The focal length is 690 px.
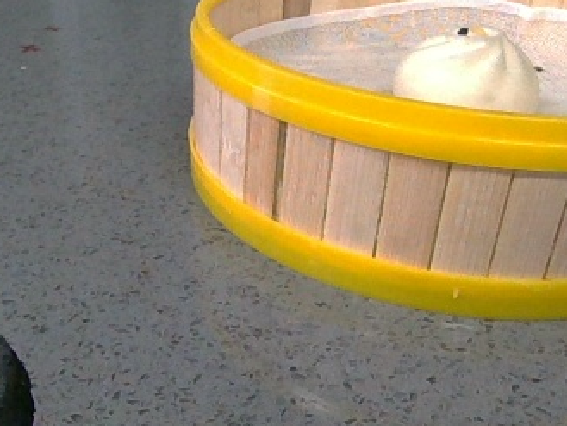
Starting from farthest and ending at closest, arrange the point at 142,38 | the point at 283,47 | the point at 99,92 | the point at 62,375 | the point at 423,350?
the point at 142,38 > the point at 99,92 > the point at 283,47 > the point at 423,350 > the point at 62,375

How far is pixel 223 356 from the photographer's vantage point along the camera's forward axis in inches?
7.90

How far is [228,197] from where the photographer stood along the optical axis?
254mm

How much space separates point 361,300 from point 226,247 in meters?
0.055

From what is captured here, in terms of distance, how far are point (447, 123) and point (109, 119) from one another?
0.206 meters

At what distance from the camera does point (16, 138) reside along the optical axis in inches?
12.76

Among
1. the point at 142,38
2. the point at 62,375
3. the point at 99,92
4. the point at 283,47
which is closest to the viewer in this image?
the point at 62,375

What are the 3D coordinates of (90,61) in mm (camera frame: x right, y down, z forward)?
(-121, -94, 430)

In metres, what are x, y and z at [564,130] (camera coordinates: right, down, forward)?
(0.078, -0.023, 0.197)

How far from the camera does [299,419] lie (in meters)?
0.181

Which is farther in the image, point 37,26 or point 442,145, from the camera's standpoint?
point 37,26

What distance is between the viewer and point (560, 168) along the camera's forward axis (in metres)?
0.199

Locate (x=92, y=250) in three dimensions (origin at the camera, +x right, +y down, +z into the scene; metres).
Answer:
(-0.069, 0.014, 0.245)

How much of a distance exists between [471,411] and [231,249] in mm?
104

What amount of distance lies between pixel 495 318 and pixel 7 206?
18.7cm

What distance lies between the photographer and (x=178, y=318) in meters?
0.215

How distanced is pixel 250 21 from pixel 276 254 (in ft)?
0.479

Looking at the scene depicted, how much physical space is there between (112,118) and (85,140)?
32 millimetres

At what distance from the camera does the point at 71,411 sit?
6.97 inches

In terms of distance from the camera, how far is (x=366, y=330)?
0.216 metres

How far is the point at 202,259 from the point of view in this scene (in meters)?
0.244

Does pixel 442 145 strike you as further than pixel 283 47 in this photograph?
No

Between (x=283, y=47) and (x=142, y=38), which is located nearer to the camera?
(x=283, y=47)
